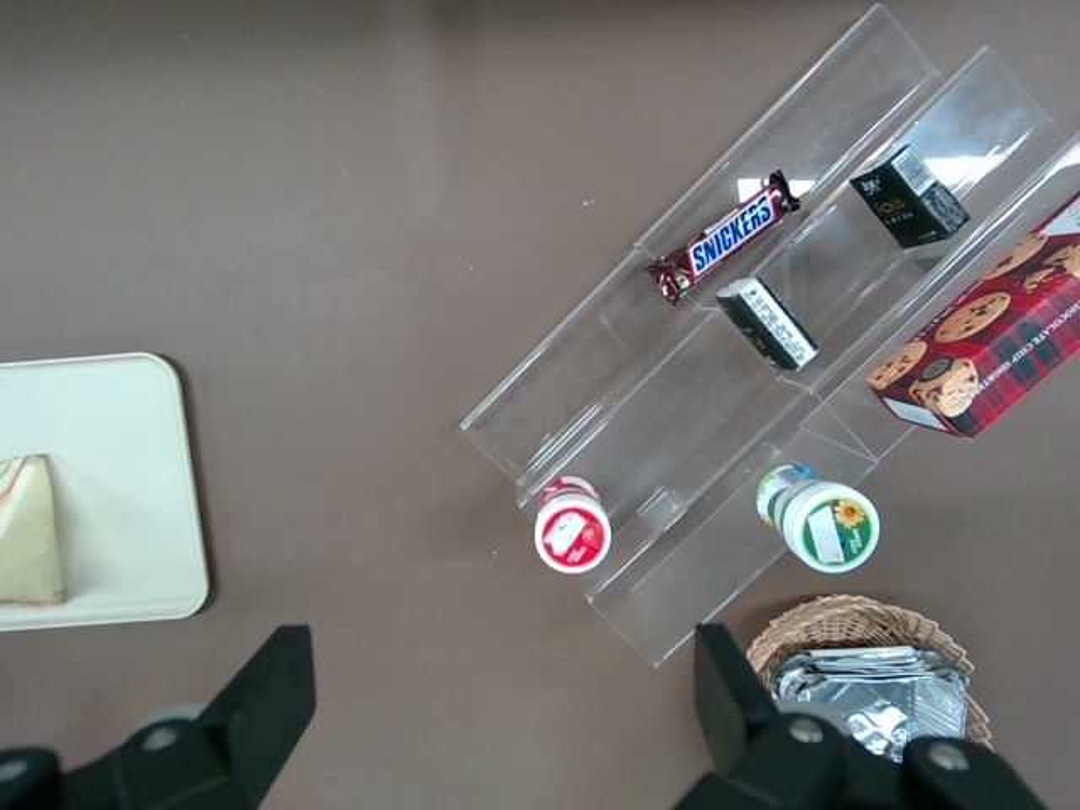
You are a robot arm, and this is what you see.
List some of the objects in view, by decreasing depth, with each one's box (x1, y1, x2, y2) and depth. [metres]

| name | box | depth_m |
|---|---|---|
| wicker basket | [748, 596, 992, 748] | 0.626 |
| clear plastic tray | [462, 8, 1063, 665] | 0.626 |
| chocolate candy bar | [648, 170, 800, 304] | 0.534 |
| chocolate candy bar | [717, 278, 818, 371] | 0.458 |
| small black box | [850, 145, 970, 248] | 0.453 |
| white red-labeled bottle | [535, 476, 611, 574] | 0.432 |
| white green-labeled bottle | [756, 464, 879, 574] | 0.381 |

